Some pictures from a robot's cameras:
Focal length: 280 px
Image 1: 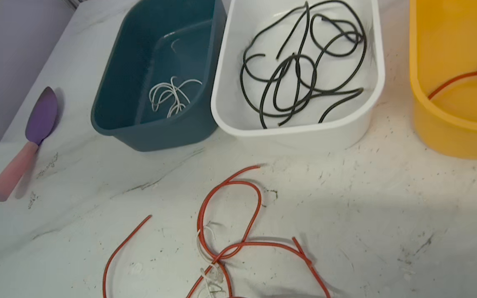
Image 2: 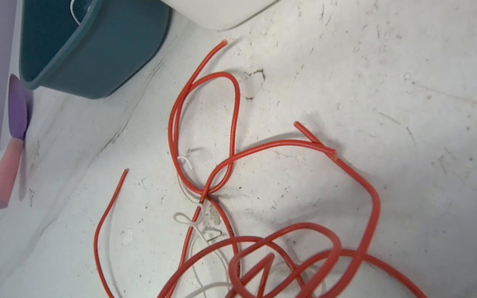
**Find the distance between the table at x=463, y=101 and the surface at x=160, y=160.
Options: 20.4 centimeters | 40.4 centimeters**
20.4 centimeters

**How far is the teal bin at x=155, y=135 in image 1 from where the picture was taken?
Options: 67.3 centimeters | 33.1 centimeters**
33.1 centimeters

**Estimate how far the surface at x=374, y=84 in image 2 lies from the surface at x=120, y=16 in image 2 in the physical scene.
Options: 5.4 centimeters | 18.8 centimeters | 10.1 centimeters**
18.8 centimeters

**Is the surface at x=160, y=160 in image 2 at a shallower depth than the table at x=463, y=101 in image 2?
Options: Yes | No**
No

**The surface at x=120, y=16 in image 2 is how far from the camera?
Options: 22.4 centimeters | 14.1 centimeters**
22.4 centimeters

